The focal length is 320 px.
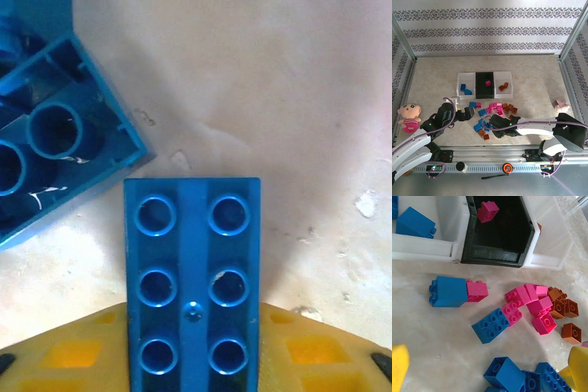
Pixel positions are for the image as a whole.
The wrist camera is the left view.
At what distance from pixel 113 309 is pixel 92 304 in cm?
1.7

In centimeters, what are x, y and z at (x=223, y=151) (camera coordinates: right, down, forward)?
(0.8, -1.3, 9.4)

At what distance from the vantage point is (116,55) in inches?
3.63

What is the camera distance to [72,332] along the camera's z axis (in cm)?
7.1

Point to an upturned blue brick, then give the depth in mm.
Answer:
(23, 155), 73 mm

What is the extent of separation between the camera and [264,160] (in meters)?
0.094

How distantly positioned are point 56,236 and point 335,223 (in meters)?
0.083

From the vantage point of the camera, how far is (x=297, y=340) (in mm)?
71

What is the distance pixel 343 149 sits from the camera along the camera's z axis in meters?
0.093

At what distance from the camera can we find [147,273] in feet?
0.232

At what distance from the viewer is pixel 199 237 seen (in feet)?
0.237

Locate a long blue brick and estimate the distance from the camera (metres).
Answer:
(192, 261), 0.072 metres

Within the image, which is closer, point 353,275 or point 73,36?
point 73,36

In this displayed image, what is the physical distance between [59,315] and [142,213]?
2.05 inches

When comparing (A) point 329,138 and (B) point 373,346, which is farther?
(A) point 329,138

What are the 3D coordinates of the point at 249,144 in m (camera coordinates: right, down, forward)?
(0.015, -0.015, 0.093)

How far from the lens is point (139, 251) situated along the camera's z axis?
0.072 m

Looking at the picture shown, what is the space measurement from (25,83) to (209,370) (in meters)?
0.080
